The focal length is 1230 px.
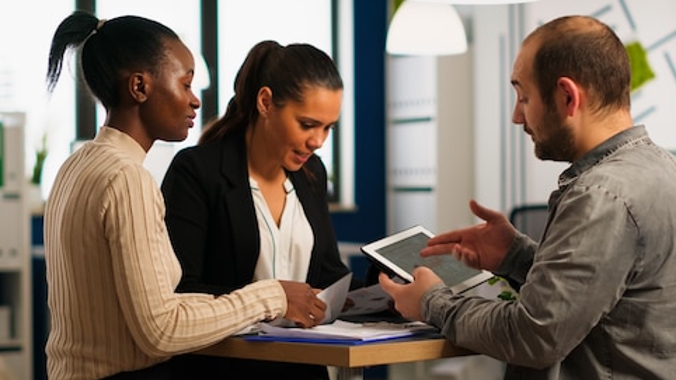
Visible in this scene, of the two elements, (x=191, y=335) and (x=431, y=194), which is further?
(x=431, y=194)

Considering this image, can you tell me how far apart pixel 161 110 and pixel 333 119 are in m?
0.61

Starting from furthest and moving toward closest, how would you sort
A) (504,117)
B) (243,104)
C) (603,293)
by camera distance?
(504,117)
(243,104)
(603,293)

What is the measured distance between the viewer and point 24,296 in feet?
20.3

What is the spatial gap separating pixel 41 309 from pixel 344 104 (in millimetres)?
2067

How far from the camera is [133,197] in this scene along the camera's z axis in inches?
82.1

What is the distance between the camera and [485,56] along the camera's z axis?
6.48m

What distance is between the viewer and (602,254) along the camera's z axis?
191 cm

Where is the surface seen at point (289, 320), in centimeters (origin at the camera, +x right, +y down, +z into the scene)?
(-9, 24, 225)

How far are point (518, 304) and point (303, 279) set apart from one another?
2.82ft

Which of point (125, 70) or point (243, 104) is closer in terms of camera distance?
point (125, 70)

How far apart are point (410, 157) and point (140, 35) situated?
461 cm

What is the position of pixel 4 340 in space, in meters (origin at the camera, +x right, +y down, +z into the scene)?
(-1.69, 0.76, 6.27)

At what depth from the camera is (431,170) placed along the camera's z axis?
655 cm

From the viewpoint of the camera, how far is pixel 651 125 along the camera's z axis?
23.8 ft

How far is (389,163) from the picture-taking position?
23.1 ft

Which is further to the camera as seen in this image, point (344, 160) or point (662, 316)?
point (344, 160)

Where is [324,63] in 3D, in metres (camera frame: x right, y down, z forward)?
(-0.03, -0.28, 2.76)

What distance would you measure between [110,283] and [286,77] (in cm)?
81

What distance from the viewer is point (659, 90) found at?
7.31m

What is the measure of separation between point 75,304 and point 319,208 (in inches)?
33.2

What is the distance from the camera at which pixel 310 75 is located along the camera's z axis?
2746mm

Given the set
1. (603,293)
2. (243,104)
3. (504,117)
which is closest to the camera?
(603,293)
